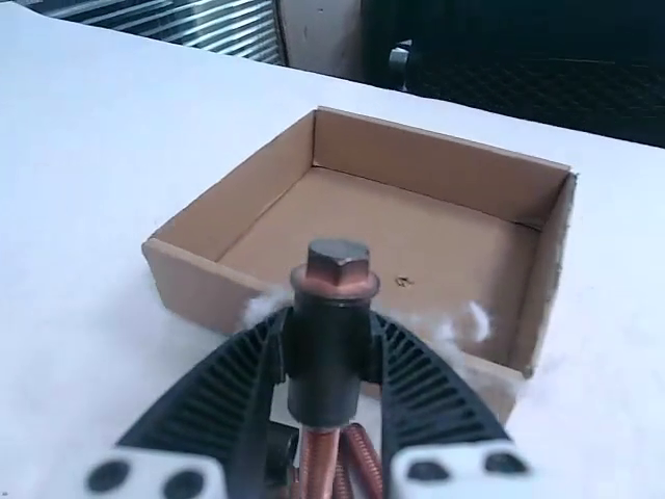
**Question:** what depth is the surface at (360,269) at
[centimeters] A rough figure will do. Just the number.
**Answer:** 11

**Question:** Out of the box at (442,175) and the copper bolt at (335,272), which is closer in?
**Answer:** copper bolt

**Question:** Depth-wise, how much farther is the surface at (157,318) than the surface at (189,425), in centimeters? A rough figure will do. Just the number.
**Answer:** 13

